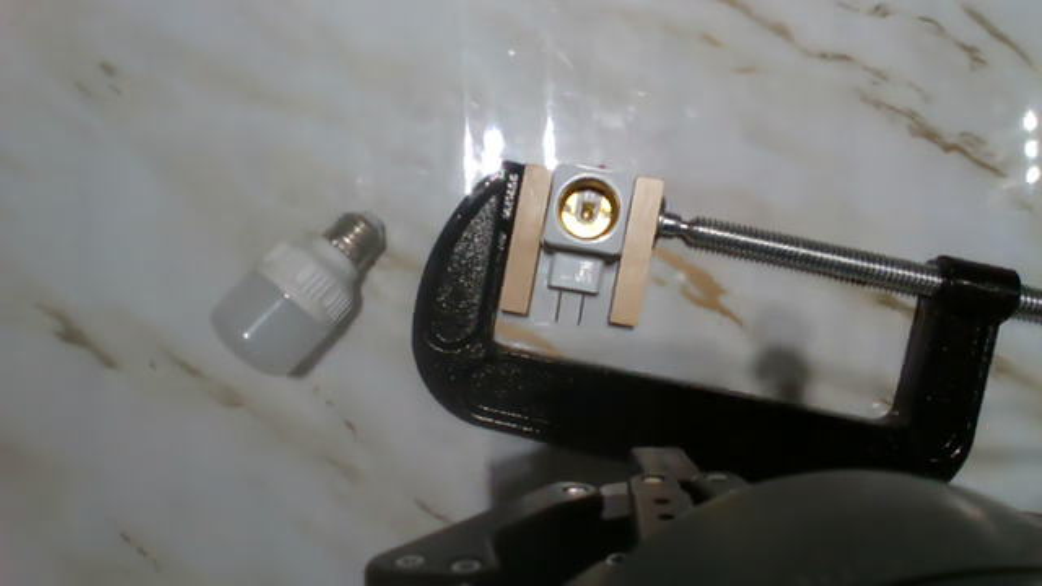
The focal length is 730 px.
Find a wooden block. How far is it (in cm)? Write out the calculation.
Position in the image: (642, 227)
Endpoints: (623, 325), (651, 177)
Apparent span = √((651 − 623)² + (325 − 177)²) = 151 px
True span ≈ 7.5 cm
Depth = focal length × true span / apparent span = 730 × 7.5 / 151 = 36.3 cm
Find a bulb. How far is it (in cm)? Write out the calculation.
Position in the image: (290, 301)
Endpoints: (238, 355), (375, 218)
Apparent span = √((375 − 238)² + (355 − 218)²) = 194 px
True span ≈ 9.4 cm
Depth = focal length × true span / apparent span = 730 × 9.4 / 194 = 35.4 cm
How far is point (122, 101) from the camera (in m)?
0.391
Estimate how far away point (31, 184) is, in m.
0.391
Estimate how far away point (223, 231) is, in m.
0.392
